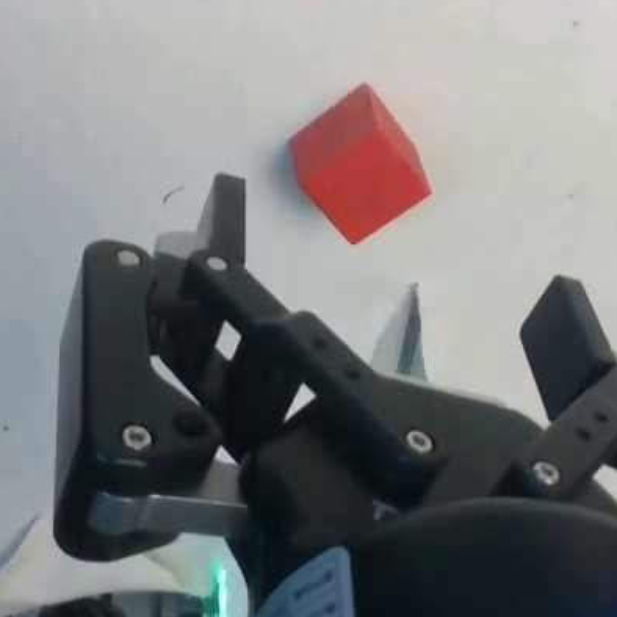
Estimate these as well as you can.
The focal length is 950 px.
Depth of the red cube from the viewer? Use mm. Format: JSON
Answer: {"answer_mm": 466}
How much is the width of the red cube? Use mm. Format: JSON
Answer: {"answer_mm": 57}
